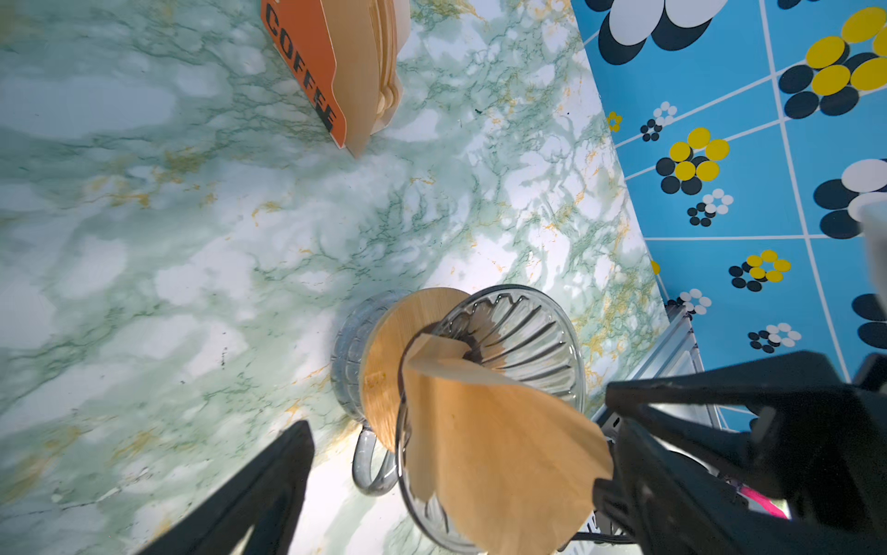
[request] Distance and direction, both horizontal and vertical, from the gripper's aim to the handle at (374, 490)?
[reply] 7.1cm to the left, then 18.8cm down
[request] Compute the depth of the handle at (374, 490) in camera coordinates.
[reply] 25.6cm
